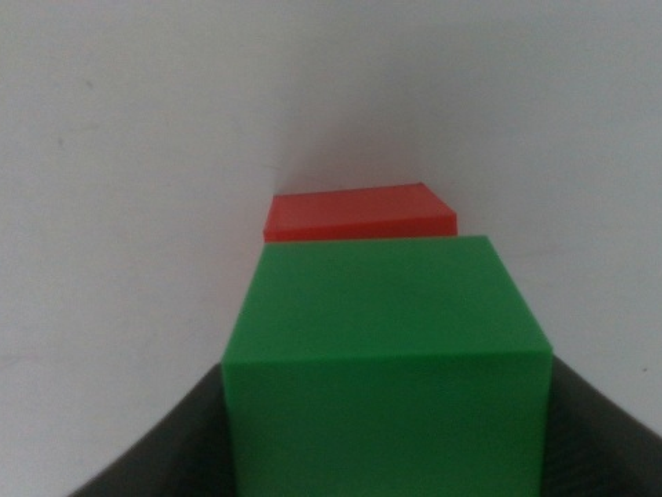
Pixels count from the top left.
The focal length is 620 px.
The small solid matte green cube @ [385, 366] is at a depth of 9.4cm.
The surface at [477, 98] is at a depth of 18.5cm.
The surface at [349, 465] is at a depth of 9.8cm.
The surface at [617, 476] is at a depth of 7.5cm.
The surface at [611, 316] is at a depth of 20.3cm.
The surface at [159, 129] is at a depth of 18.5cm.
